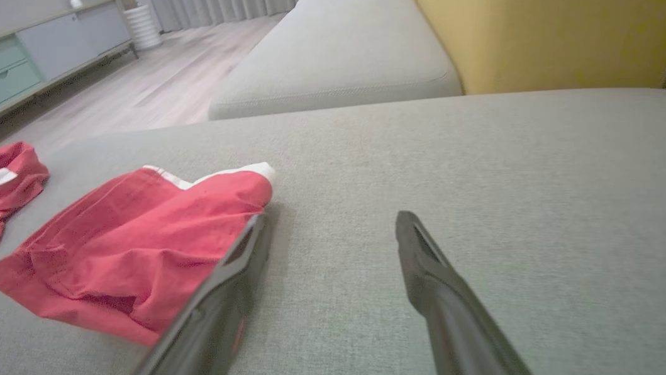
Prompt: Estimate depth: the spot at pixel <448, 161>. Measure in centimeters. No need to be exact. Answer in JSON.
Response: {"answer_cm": 31}

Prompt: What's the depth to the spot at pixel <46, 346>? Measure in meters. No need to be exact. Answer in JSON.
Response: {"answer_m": 0.23}

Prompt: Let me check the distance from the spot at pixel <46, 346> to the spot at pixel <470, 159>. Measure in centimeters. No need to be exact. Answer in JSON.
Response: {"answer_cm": 40}

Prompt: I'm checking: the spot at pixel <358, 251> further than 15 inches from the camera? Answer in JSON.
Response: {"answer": false}

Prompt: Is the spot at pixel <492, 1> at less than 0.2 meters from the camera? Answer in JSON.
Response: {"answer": false}

